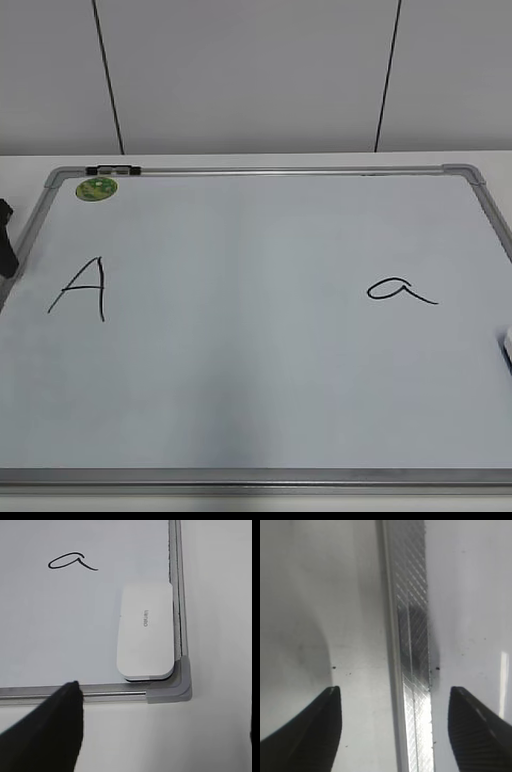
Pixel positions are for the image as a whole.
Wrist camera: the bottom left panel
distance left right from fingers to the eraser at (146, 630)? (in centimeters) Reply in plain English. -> It's 1.7 cm to the left.
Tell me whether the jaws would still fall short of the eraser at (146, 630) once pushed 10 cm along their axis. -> Yes
